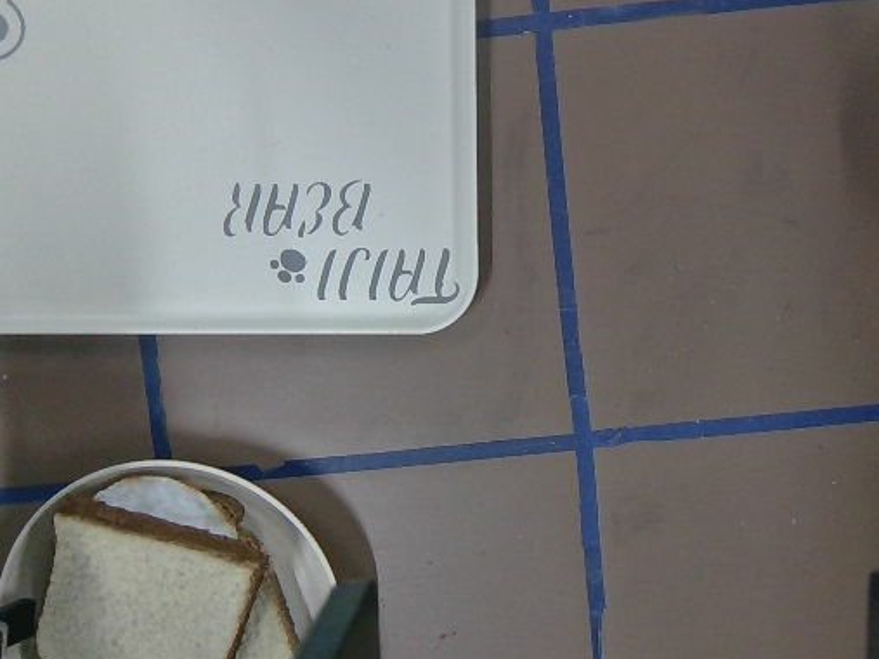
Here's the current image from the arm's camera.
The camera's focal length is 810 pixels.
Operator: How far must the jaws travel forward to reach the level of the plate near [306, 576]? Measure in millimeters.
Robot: Approximately 302 mm.
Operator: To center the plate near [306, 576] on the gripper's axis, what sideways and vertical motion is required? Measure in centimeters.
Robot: 16.2 cm left and 13.8 cm down.
